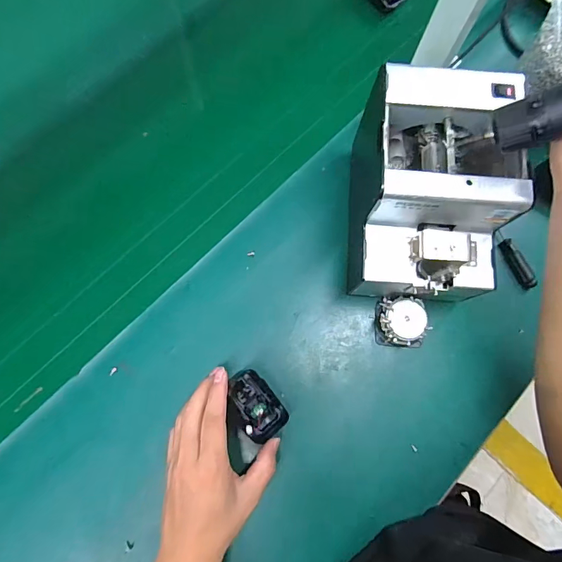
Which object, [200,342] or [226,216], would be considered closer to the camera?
[200,342]

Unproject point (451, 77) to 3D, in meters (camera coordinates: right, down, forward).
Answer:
(0.147, -0.175, 0.340)

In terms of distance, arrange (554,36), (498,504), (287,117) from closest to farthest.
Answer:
(554,36) < (287,117) < (498,504)

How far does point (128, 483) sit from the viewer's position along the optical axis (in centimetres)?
40.4

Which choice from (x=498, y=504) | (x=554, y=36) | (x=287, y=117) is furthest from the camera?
(x=498, y=504)

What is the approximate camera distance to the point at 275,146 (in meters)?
0.490

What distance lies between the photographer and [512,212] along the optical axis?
13.06 inches

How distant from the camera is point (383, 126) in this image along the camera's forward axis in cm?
33.0

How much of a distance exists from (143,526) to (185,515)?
0.090m

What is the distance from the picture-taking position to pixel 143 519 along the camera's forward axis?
396 mm

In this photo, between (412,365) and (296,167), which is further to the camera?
(296,167)

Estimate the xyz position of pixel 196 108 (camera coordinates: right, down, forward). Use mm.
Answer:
(-103, -213, 498)

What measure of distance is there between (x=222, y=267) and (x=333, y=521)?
0.279 meters

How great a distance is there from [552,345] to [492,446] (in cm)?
105.0

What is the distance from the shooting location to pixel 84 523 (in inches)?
15.68

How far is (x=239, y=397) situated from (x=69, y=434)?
0.561ft

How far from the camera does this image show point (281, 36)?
0.527m

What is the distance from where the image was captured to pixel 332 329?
43.5cm

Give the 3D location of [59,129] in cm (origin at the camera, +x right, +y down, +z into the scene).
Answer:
(-27.2, -18.6, 50.0)

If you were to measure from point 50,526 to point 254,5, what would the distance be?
64.5cm

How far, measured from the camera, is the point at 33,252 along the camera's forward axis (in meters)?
0.500

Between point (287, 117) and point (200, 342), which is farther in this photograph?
point (287, 117)

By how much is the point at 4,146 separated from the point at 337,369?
47.4cm
